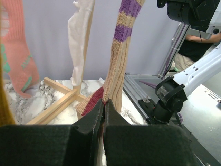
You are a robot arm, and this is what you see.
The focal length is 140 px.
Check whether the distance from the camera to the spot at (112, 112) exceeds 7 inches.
no
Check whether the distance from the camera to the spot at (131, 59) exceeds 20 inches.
yes
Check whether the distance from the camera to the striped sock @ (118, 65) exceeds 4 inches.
yes
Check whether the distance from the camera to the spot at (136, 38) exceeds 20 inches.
yes
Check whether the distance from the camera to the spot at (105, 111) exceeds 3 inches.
yes
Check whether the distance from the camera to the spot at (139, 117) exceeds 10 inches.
yes
